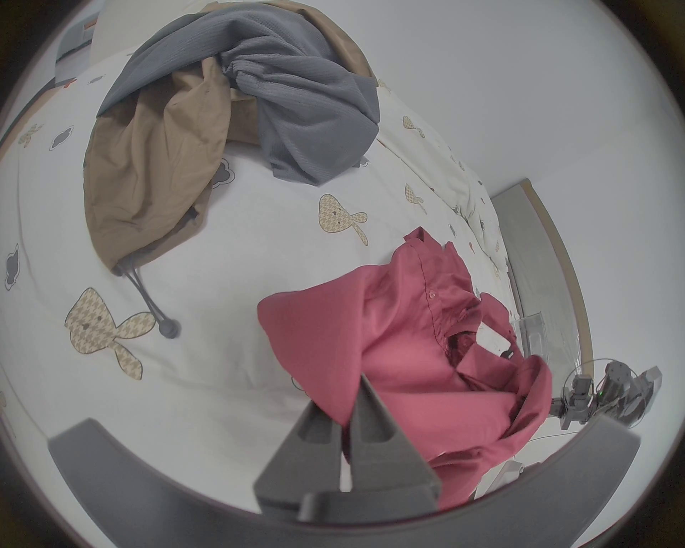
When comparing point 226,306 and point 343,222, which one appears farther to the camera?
point 343,222

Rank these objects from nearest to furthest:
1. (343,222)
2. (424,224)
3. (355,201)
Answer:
(343,222)
(355,201)
(424,224)

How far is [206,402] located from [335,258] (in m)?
0.179

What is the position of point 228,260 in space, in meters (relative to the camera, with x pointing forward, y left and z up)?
(0.142, 0.096, 0.012)

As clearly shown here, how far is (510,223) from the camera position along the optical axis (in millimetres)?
967

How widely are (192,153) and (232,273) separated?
0.107 m

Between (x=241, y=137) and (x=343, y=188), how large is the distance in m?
0.152

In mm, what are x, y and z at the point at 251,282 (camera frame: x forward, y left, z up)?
(148, 77, -6)

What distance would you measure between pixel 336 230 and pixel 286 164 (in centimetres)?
9.9

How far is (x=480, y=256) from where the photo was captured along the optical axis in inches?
22.88

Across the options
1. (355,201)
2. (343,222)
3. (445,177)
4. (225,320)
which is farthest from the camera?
(445,177)

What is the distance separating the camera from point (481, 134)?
71.3cm

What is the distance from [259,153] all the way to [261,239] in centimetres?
12.2

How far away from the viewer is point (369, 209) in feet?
0.909

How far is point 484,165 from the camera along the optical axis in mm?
889

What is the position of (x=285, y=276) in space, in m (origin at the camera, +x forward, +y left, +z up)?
(0.167, 0.052, -0.002)

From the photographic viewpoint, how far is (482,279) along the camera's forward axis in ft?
1.683

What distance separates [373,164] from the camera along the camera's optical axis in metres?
0.342

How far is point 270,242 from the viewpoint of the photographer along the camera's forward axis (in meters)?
0.169

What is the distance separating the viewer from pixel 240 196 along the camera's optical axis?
0.166m

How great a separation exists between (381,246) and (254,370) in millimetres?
216

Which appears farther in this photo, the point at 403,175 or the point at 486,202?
the point at 486,202

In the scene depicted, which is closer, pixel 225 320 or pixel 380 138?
pixel 225 320
